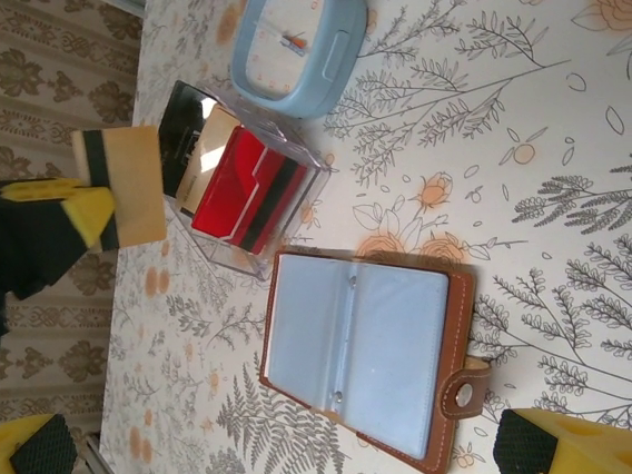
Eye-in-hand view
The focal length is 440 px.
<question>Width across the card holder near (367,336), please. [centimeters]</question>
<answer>10.1 centimeters</answer>
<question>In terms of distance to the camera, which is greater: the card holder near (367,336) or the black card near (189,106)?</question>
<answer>the black card</answer>
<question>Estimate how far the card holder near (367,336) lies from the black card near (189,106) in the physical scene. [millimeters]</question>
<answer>219 millimeters</answer>
